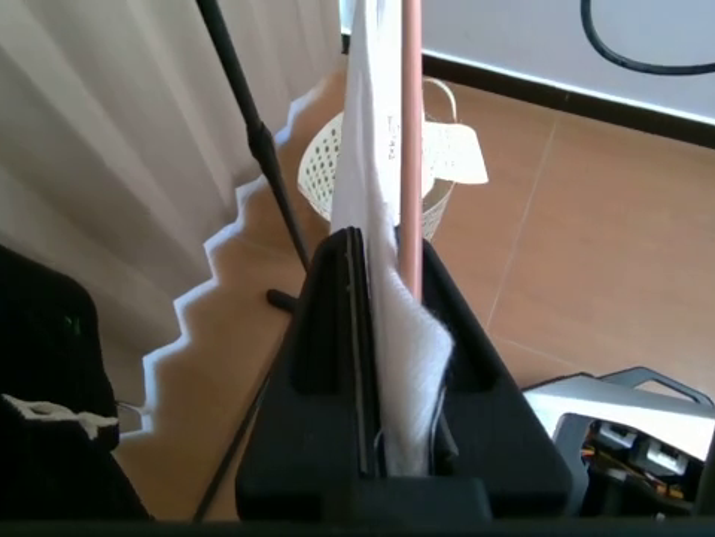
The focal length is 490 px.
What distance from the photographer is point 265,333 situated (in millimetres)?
1301

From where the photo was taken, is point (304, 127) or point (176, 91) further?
point (304, 127)

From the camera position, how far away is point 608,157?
1362 millimetres

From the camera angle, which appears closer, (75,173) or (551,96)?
(75,173)

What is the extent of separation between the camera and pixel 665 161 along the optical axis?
1.330 meters

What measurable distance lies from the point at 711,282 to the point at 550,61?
69.1 cm

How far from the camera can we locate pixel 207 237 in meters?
1.318

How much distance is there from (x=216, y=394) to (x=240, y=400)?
6.8 cm

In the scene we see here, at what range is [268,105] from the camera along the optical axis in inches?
52.02

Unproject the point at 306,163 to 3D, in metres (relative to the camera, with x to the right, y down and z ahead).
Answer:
(-0.128, -0.261, 1.189)

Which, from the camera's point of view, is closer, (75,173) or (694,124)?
(75,173)

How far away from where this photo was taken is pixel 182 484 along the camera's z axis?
1.173 metres

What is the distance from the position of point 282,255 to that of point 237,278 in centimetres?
14.2

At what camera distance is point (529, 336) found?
119.8 cm

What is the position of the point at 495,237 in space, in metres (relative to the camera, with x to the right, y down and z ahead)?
(0.367, -0.084, 1.316)

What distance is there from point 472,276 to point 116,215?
0.859 meters

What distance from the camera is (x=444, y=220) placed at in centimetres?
135.8

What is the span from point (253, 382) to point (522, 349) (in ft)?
2.218

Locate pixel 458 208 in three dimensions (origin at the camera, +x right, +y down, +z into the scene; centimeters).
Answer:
(27.8, -17.1, 136.8)

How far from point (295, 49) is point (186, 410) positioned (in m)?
1.015

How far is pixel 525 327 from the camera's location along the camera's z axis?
3.964ft
